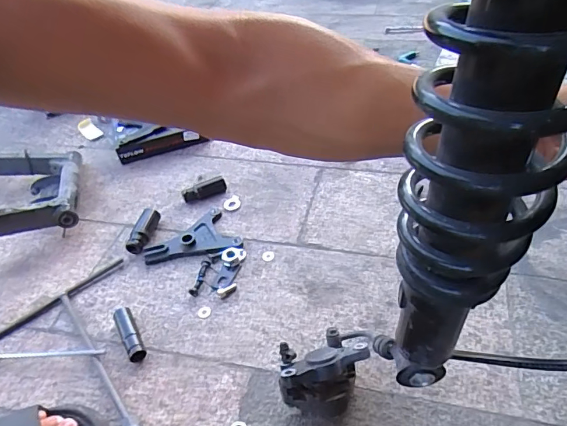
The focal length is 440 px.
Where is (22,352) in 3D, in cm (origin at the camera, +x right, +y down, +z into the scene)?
(-33.4, 17.8, 60.1)

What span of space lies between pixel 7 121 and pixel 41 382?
668 mm

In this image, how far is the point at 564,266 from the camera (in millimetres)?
590

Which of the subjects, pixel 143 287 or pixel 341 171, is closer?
pixel 143 287

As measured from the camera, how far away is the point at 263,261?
662 millimetres

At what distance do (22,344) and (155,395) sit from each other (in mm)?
211

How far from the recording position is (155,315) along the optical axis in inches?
24.19

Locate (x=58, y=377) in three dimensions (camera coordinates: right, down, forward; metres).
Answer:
(-0.272, 0.198, 0.568)

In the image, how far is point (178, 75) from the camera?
0.252 meters

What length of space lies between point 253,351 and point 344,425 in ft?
0.459

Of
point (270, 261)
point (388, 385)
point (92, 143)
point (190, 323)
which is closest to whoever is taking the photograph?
point (388, 385)

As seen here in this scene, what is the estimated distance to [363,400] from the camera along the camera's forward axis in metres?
0.501

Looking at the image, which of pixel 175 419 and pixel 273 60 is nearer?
pixel 273 60

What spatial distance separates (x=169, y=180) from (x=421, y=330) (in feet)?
2.246

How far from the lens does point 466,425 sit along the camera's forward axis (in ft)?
1.532

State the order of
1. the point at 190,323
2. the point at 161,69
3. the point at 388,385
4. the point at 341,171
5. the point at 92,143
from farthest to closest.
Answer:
the point at 92,143, the point at 341,171, the point at 190,323, the point at 388,385, the point at 161,69

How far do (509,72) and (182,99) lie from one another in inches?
7.46

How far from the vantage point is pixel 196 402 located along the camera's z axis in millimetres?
524

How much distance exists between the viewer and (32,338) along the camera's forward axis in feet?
2.020

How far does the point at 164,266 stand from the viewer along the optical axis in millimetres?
673

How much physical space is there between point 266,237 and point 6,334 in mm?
368

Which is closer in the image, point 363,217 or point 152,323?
point 152,323

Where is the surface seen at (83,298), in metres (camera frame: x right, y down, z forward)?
(-0.282, 0.119, 0.650)
